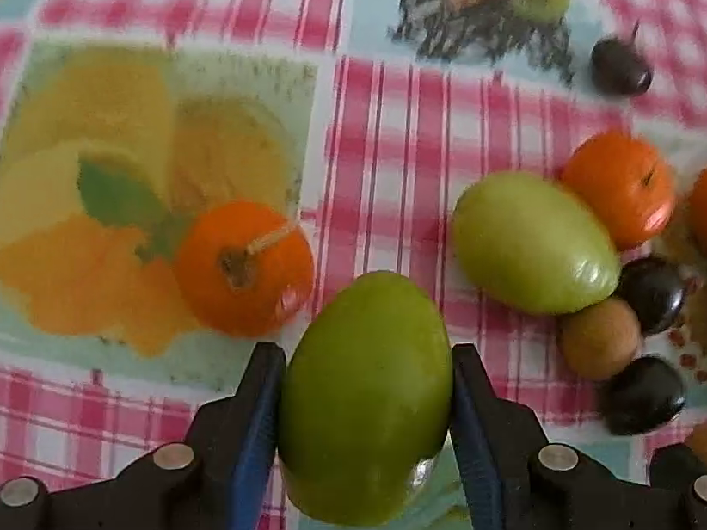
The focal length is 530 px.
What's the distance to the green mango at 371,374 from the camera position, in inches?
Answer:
4 inches
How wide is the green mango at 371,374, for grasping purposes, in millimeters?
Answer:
33 millimeters
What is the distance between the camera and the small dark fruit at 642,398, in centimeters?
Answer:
14 centimeters
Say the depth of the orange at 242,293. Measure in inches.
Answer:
5 inches
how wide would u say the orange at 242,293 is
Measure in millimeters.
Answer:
35 millimeters
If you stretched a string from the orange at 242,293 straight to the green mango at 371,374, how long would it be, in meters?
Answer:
0.05 meters
